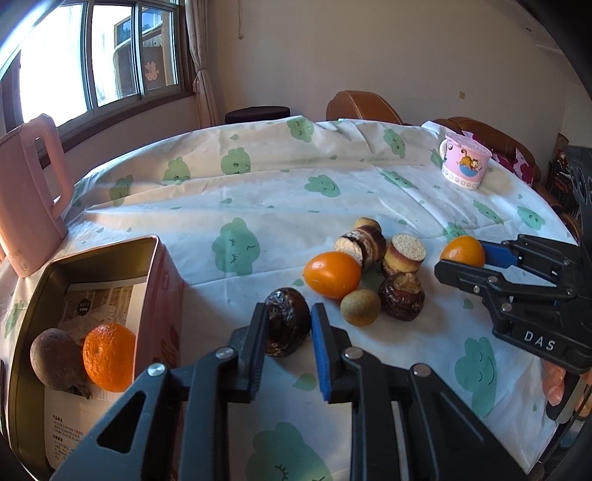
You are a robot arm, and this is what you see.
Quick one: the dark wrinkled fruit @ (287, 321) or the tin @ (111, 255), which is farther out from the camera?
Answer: the tin
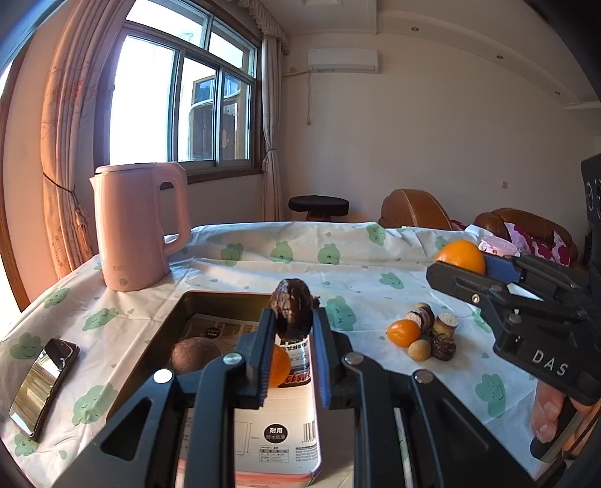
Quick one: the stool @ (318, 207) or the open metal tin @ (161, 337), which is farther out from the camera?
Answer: the stool
